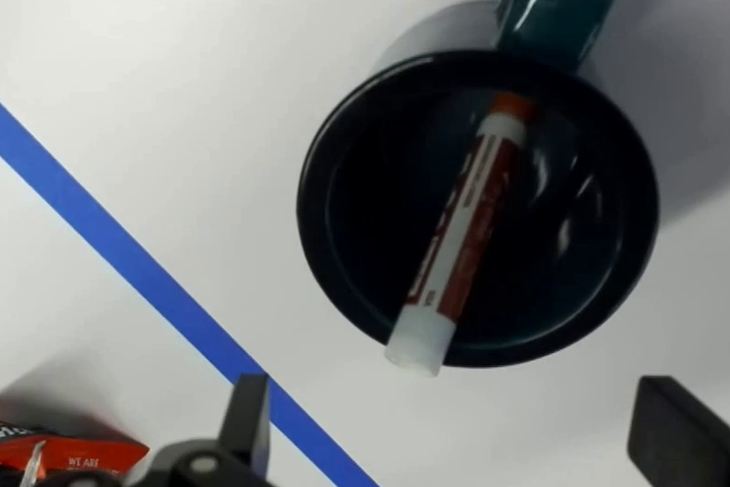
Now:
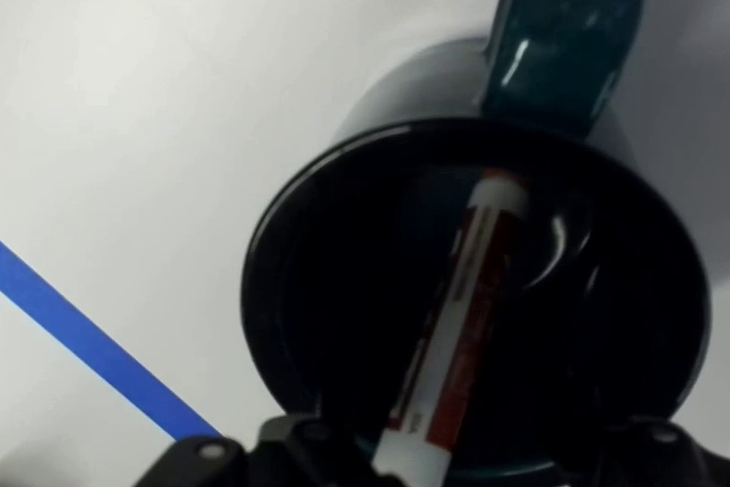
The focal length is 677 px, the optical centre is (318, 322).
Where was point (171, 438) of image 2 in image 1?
[201, 356]
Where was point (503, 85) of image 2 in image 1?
[515, 29]
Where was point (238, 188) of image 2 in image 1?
[278, 123]
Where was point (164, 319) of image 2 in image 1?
[200, 240]
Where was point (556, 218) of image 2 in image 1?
[541, 160]
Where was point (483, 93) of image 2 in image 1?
[498, 35]
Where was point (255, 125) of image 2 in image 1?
[297, 68]
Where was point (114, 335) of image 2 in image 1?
[153, 254]
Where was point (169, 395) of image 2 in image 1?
[197, 310]
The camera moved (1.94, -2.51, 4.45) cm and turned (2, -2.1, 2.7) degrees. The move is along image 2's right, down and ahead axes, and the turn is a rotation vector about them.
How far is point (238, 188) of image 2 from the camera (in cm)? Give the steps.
Same point in image 1: (278, 123)
Lens distortion: small
Corrected for the turn = (278, 123) rotated by (-2, 2.1, -2.7) degrees = (294, 150)
Disparity in x = 294 - 238 = 56 px
Pixels from centre = 294 - 318 = -24 px
Depth = (focal length × move right - pixels from centre × move ahead) / disparity = (677 × 1.94 - (-24) × 4.45) / 56 = (1313.38 - (-106.8)) / 56 = 1420.18 / 56 = 25.4 cm
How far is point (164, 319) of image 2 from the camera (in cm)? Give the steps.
Same point in image 1: (200, 240)
Lens distortion: small
Corrected for the turn = (200, 240) rotated by (-2, 2.1, -2.7) degrees = (223, 269)
Disparity in x = 223 - 164 = 59 px
Pixels from centre = 223 - 318 = -95 px
Depth = (focal length × move right - pixels from centre × move ahead) / disparity = (677 × 1.94 - (-95) × 4.45) / 59 = (1313.38 - (-422.75)) / 59 = 1736.13 / 59 = 29.4 cm
